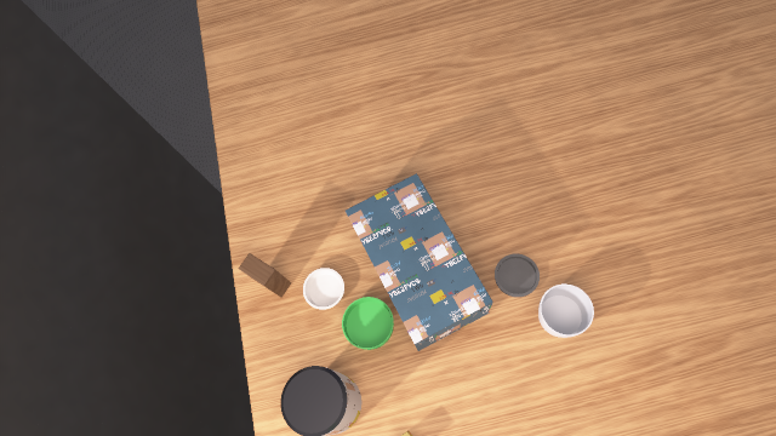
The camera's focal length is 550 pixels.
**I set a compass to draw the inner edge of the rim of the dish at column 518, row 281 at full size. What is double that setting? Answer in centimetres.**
~5.0 centimeters

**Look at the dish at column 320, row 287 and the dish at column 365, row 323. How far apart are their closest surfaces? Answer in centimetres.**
~1.6 centimeters

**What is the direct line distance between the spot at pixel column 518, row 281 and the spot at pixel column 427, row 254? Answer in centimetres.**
~13.9 centimeters

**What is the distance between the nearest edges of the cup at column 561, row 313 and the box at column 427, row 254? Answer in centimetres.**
~5.8 centimeters

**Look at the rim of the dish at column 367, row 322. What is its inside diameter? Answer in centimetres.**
~6.3 centimeters

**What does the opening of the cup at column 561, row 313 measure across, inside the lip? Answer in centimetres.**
~6.0 centimeters

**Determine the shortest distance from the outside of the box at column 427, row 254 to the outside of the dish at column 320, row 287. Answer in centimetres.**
~4.5 centimeters

